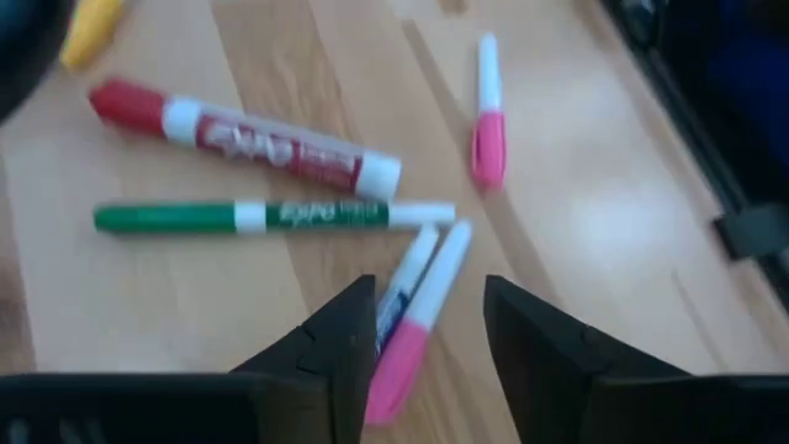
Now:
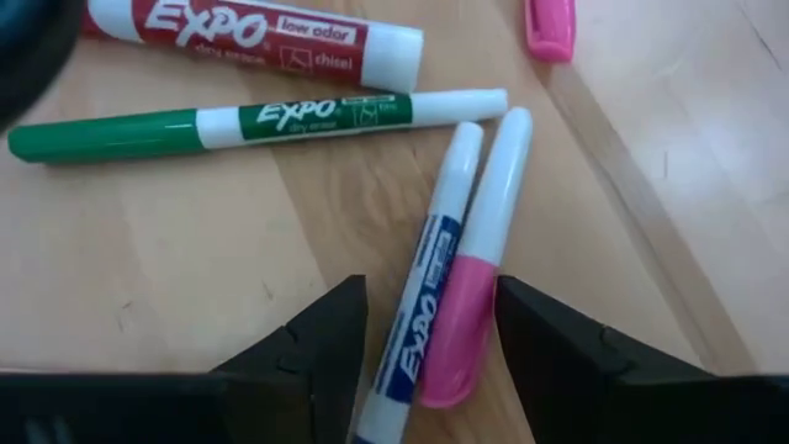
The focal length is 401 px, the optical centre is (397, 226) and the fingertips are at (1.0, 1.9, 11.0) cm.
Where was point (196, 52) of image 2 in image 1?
[237, 161]
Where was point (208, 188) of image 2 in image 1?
[236, 260]
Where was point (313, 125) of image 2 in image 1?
[318, 224]
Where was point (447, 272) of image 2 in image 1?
[393, 330]
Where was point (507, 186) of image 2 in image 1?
[448, 273]
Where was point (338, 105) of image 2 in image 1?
[337, 210]
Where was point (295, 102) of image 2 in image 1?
[305, 202]
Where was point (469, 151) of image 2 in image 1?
[425, 246]
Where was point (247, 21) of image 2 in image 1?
[278, 146]
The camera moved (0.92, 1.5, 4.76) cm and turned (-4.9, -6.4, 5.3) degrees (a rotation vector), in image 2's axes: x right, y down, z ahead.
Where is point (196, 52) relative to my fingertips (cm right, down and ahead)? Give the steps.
Same point in image 1: (237, 161)
Lens distortion: small
Without the rotation = (237, 161) rotated by (4.9, 6.4, -5.3) degrees = (278, 141)
Shift in y = 141 − 52 = 89 px
Pixels from centre = 141 − 226 = -85 px
Depth = (focal length × move down − pixels from centre × move ahead) / shift = (401 × 1.5 − (-85) × 4.76) / 89 = (601.5 − (-404.6)) / 89 = 1006.1 / 89 = 11.3 cm
Right of the camera = (x − centre x) × depth / focal length = (196 − 397) × 11.3 / 401 = -5.7 cm
Down from the camera = (y − centre y) × depth / focal length = (52 − 226) × 11.3 / 401 = -4.9 cm
From the fingertips = (right, down, depth) − fingertips = (-5.7, -4.9, 11.3) − (1.0, 1.9, 11.0) = (-6.7, -6.8, 0.3) cm
Is that point where the fingertips would close? no
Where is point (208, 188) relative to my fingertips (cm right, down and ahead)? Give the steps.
Same point in image 1: (236, 260)
Lens distortion: small
Without the rotation = (236, 260) rotated by (4.9, 6.4, -5.3) degrees = (289, 237)
Shift in x = 289 − 208 = 81 px
Pixels from centre = 289 − 397 = -108 px
Depth = (focal length × move right − pixels from centre × move ahead) / shift = (401 × 0.92 − (-108) × 4.76) / 81 = (368.92 − (-514.08)) / 81 = 883 / 81 = 10.9 cm
Right of the camera = (x − centre x) × depth / focal length = (208 − 397) × 10.9 / 401 = -5.1 cm
Down from the camera = (y − centre y) × depth / focal length = (188 − 226) × 10.9 / 401 = -1.0 cm
From the fingertips = (right, down, depth) − fingertips = (-5.1, -1.0, 10.9) − (1.0, 1.9, 11.0) = (-6.1, -2.9, -0.1) cm
Is that point where the fingertips would close? no
